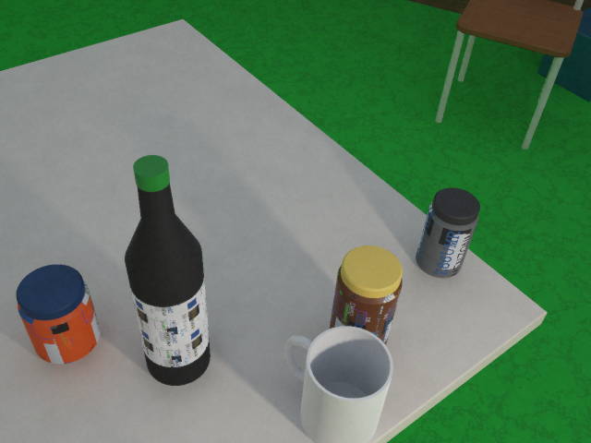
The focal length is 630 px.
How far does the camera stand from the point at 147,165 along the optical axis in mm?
544

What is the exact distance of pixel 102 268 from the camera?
2.786 ft

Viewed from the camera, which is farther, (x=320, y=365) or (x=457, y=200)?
(x=457, y=200)

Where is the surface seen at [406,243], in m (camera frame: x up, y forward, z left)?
(-0.032, 0.912, -0.162)

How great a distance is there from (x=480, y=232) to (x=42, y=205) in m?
1.710

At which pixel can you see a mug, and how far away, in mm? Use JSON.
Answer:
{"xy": [343, 375], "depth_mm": 728}

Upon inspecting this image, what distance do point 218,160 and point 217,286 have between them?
26.5cm

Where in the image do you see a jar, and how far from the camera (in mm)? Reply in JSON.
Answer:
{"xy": [58, 313], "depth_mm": 678}

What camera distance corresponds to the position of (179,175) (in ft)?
3.251

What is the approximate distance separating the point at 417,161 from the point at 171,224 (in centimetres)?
207.8

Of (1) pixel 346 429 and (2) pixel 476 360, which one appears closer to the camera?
(1) pixel 346 429

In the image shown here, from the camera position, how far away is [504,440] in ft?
5.605

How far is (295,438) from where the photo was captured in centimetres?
69.1

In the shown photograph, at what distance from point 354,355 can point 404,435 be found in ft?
3.677

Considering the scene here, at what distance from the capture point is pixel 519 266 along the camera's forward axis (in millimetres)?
2169

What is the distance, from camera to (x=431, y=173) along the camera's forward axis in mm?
2502

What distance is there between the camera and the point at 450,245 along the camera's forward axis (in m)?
0.814

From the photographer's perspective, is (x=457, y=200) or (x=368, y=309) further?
(x=457, y=200)

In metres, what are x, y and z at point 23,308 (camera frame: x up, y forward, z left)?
(-0.094, 0.676, 0.294)
